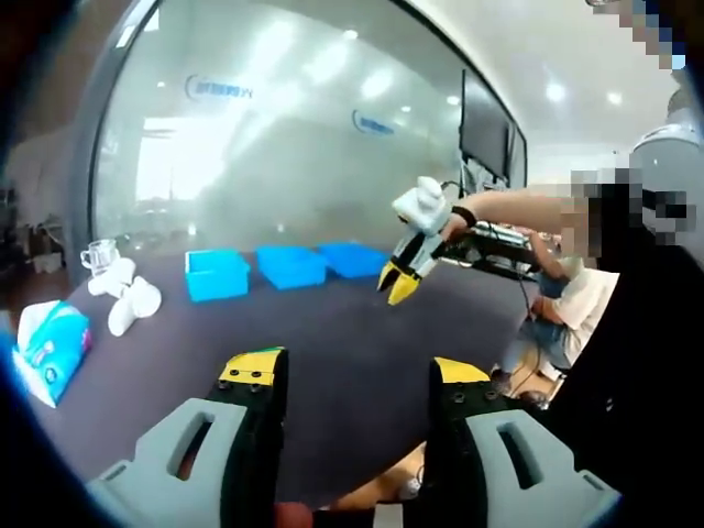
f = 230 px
Q: Estimate the camera's range to point (x=441, y=371). (Unit: centimeters)
A: 9 cm.
Q: Compared with point (x=249, y=166), is point (x=418, y=64) farther from the camera?
A: Yep.
Q: Which is nearer to the camera, would you say: point (x=519, y=289) or point (x=194, y=288)?
A: Point (x=194, y=288).
